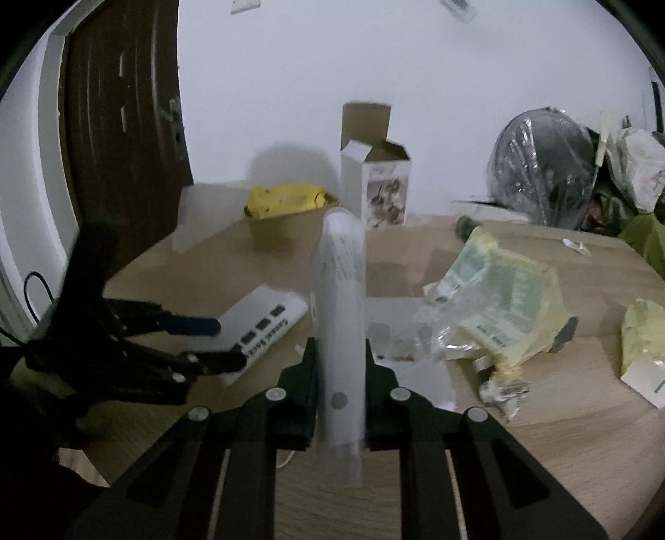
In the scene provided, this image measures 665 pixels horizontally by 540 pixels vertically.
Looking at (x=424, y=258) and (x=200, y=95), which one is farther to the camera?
(x=200, y=95)

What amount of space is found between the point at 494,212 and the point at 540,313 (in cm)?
65.3

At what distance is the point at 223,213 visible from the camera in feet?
1.499

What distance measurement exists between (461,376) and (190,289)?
349 millimetres

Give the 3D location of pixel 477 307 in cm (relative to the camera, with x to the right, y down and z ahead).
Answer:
(11.4, 2.4, 18.3)

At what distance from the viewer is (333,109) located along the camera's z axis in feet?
1.852

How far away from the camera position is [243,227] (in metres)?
0.509

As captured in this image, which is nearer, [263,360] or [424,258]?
[263,360]

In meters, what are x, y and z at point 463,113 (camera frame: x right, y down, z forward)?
(0.361, -0.467, 0.548)

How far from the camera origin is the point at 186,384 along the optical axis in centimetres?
12.1

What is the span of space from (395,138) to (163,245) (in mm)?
649

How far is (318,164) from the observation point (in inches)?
25.42

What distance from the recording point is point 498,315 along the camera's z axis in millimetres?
167

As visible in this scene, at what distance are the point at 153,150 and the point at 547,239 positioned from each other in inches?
47.53

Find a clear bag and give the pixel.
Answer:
(341, 324)

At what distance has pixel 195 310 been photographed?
0.284m

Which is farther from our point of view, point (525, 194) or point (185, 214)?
point (525, 194)

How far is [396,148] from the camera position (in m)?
0.378
